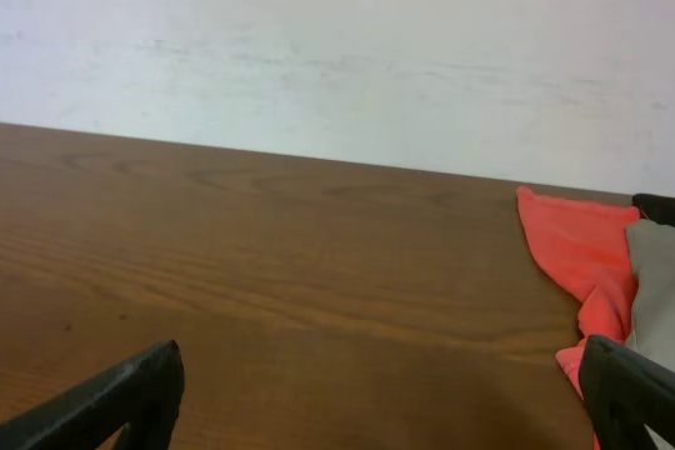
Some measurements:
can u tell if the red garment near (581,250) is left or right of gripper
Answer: right
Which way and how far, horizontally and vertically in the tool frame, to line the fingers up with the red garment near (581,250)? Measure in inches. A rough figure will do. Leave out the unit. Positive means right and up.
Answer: [9, -5]
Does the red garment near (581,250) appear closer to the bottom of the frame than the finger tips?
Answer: no
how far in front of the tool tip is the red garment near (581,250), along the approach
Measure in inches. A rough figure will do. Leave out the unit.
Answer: 12
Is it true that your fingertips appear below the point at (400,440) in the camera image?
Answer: no
